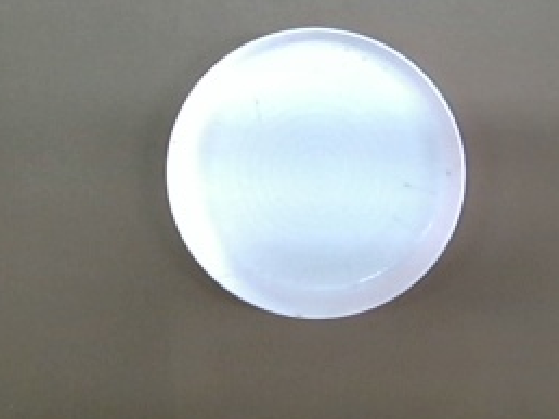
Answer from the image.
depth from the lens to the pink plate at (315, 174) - 53.8 centimetres
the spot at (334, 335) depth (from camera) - 56.9 centimetres
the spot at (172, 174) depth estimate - 53.0 centimetres
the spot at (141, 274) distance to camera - 56.8 centimetres
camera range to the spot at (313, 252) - 55.0 centimetres
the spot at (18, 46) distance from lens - 53.4 centimetres
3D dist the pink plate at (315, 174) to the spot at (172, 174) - 8.9 centimetres
